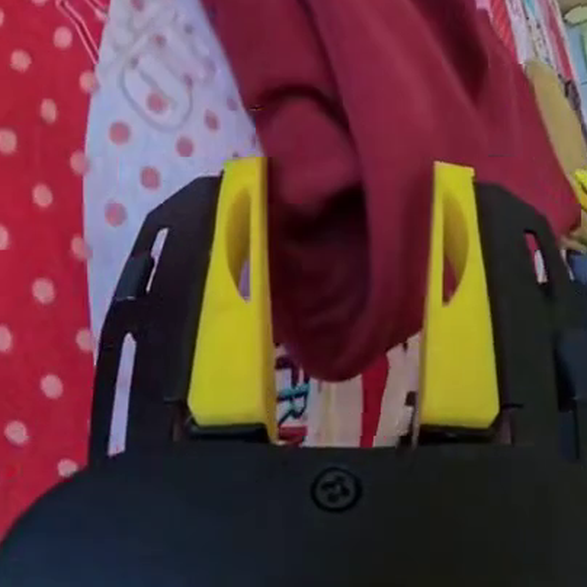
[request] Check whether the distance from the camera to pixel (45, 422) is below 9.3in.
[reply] yes
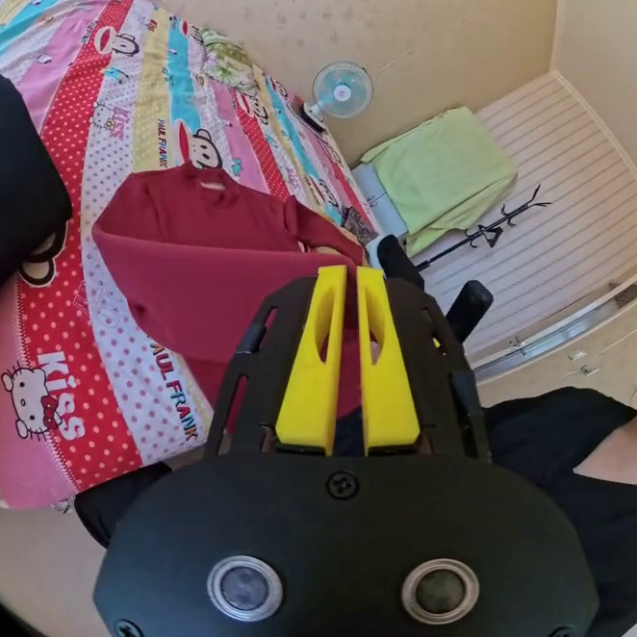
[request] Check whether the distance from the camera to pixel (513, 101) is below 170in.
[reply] yes
